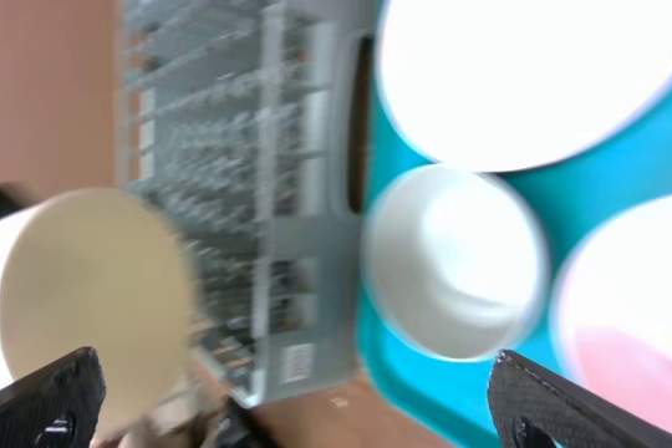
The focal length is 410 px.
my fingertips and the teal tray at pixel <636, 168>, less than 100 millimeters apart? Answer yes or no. no
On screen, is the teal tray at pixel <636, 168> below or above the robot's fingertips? above
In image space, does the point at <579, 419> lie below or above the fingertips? below
